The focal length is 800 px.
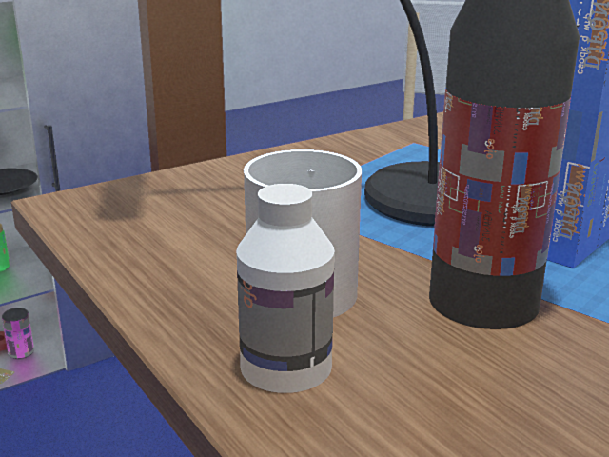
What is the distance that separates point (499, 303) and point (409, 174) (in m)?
0.238

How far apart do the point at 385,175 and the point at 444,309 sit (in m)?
0.219

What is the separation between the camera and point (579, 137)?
57.1 cm

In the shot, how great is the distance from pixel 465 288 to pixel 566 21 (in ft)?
0.575

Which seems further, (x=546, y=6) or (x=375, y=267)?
(x=375, y=267)

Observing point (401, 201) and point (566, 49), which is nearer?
point (566, 49)

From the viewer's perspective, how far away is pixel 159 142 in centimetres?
284.8

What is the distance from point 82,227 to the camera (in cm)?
67.3

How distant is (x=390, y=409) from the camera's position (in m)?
0.452

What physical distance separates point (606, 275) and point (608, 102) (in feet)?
0.421

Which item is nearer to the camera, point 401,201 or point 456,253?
point 456,253

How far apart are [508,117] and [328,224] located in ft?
0.419

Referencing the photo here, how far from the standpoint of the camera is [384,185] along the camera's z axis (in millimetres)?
712

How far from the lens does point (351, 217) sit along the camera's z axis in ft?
1.715

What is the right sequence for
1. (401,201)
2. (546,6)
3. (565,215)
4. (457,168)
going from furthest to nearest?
(401,201) → (565,215) → (457,168) → (546,6)

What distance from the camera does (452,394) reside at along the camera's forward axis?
1.526 ft

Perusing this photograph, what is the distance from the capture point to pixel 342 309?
54.5cm

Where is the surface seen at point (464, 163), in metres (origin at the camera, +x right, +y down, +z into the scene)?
(0.098, -0.040, 0.493)

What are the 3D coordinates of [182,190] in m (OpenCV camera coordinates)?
(-0.114, -0.035, 0.746)

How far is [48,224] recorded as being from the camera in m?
0.678

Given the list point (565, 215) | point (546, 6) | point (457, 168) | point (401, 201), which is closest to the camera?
point (546, 6)

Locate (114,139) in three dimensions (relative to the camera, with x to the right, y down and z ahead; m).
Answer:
(-0.452, -0.212, 1.916)

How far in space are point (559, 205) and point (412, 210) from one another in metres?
0.124
